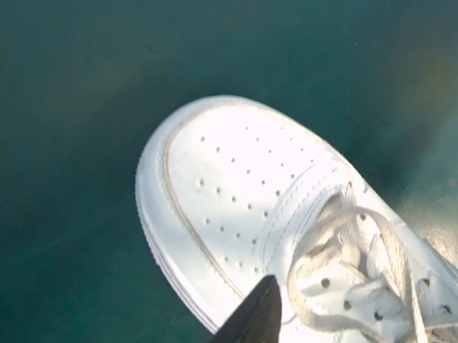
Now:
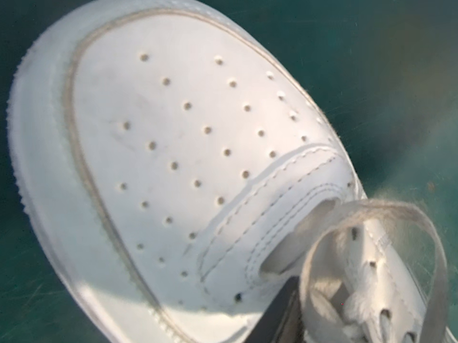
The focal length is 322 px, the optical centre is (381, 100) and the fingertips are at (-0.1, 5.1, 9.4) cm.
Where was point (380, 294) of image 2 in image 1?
[391, 255]
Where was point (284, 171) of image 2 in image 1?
[301, 184]
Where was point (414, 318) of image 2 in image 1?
[428, 270]
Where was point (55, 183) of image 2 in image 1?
[170, 230]
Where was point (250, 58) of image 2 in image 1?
[266, 119]
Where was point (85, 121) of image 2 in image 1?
[178, 186]
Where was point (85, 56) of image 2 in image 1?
[170, 148]
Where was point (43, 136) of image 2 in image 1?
[158, 202]
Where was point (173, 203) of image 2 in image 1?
[237, 223]
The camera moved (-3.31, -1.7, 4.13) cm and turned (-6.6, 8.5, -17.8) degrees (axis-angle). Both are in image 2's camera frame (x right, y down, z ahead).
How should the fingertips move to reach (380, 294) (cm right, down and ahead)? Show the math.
Match in image 1: (391, 255)
Lens distortion: small
Without the rotation = (391, 255) rotated by (6.6, -8.5, 17.8) degrees = (303, 203)
Shift in y = 203 - 294 = -91 px
Pixels from centre = 203 - 100 = 103 px
Depth = (focal length × move down - pixels from centre × move ahead) / shift = (322 × (-1.7) - 103 × 4.13) / (-91) = (-547.4 - 425.39) / (-91) = -972.79 / (-91) = 10.7 cm
Right of the camera ≈ 0.0 cm
Down from the camera ≈ 6.0 cm
From the fingertips = (right, down, depth) - fingertips = (0.0, 6.0, 10.7) - (-0.1, 5.1, 9.4) = (0.1, 0.9, 1.3) cm
Is that point where the fingertips would close? maybe
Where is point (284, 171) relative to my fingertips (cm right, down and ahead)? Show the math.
Match in image 1: (301, 184)
Lens distortion: small
Without the rotation = (301, 184) rotated by (6.6, -8.5, 17.8) degrees = (233, 113)
Shift in y = 113 - 171 = -58 px
Pixels from centre = 113 - 100 = 13 px
Depth = (focal length × move down - pixels from centre × move ahead) / shift = (322 × (-1.7) - 13 × 4.13) / (-58) = (-547.4 - 53.69) / (-58) = -601.09 / (-58) = 10.4 cm
Right of the camera ≈ -3.1 cm
Down from the camera ≈ 2.1 cm
From the fingertips = (right, down, depth) - fingertips = (-3.1, 2.1, 10.4) - (-0.1, 5.1, 9.4) = (-3.0, -3.0, 1.0) cm
Is that point where the fingertips would close? no
